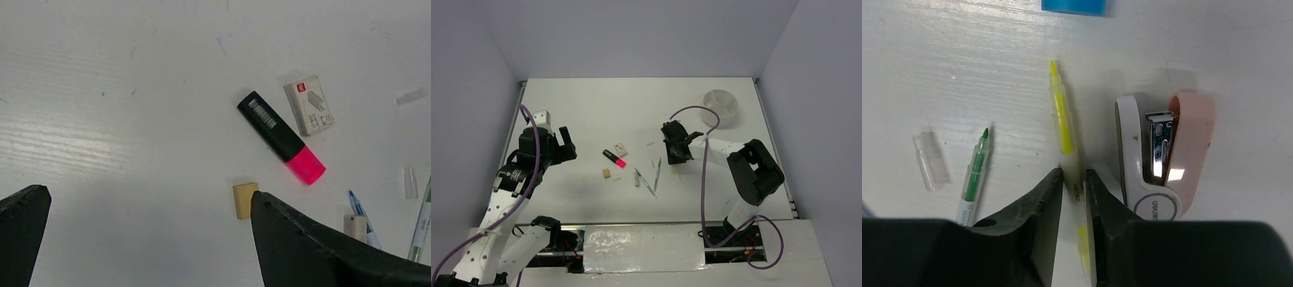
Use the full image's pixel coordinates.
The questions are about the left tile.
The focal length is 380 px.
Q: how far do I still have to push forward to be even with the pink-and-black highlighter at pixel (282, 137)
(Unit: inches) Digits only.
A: 6.2
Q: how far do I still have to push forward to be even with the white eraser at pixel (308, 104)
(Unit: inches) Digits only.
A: 7.4
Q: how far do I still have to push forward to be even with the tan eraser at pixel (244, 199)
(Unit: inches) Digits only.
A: 4.3
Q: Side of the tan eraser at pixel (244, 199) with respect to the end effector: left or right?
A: right
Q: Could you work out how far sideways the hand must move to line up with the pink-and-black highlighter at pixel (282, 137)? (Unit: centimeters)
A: right: 11.9
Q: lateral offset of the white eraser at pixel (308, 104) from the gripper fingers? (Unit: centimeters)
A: right: 14.6
